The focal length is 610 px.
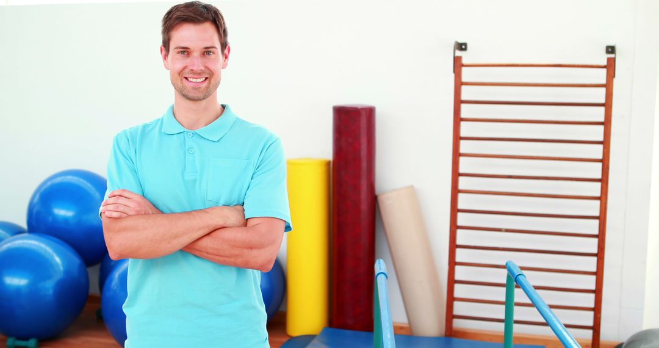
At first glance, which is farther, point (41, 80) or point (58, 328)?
point (41, 80)

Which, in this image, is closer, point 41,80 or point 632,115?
point 632,115

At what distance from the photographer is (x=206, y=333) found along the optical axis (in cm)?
143

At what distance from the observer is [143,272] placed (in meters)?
1.48

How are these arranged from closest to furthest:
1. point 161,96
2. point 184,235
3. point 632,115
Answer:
point 184,235, point 632,115, point 161,96

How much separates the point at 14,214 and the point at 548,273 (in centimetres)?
346

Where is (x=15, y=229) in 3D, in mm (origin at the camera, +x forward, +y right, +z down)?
(3664, -1883, 335)

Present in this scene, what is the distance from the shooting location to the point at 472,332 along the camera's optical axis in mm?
3447

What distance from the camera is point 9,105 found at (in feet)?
13.5

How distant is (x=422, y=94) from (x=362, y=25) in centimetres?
52

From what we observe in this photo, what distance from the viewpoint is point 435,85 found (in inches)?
134

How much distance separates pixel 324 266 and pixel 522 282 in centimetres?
156

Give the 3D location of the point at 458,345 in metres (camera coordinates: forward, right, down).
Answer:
(3.11, 0.66, 0.87)

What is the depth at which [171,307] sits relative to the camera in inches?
56.1

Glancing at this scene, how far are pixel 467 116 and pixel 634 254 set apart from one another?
3.73 feet

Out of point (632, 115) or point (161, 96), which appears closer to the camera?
point (632, 115)

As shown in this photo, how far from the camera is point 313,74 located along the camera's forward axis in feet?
11.7

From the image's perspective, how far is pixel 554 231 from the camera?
3330mm

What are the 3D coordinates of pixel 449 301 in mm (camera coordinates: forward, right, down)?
(3326, 653, 696)

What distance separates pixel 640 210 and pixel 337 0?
1995mm

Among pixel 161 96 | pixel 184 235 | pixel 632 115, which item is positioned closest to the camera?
pixel 184 235

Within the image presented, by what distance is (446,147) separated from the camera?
3.42 m

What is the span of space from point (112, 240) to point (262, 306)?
412 millimetres
